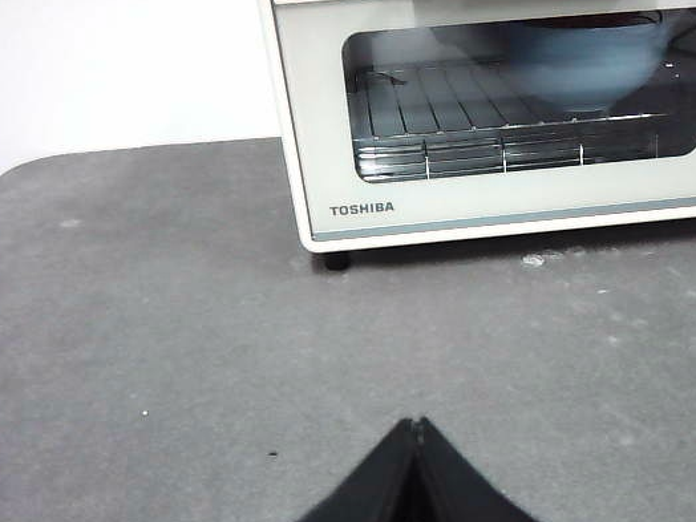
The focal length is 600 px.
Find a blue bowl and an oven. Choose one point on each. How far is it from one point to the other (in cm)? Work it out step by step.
Blue bowl: pixel (582, 69), depth ≈ 35.8 cm
Oven: pixel (541, 136), depth ≈ 37.8 cm
Offset in the image plane ≈ 3.8 cm
Depth offset = 37.8 − 35.8 = 2.0 cm
Total distance = √(offset in the image plane² + depth offset²) = √(3.8² + 2.0²) = 4.3 cm
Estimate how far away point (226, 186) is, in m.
0.58
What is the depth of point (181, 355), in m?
0.36
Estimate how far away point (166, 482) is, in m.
0.28
